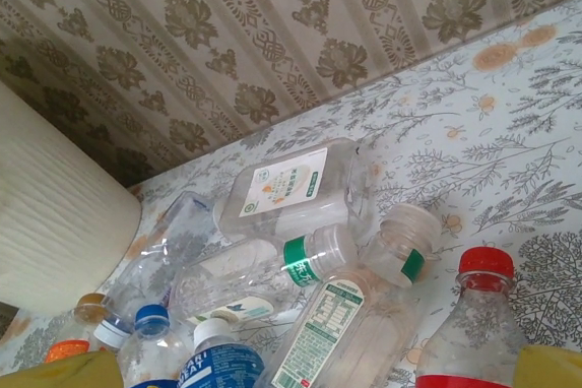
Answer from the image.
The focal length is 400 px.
Input: If the red-labelled cola bottle at pixel (472, 380) were pushed directly toward the centre of the photo, which way would it move in the image, left or right? Return JSON.
Output: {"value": "left"}
Input: Does the red-labelled cola bottle at pixel (472, 380) lie within pixel columns width / 2 to width? Return JSON.
Output: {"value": "yes"}
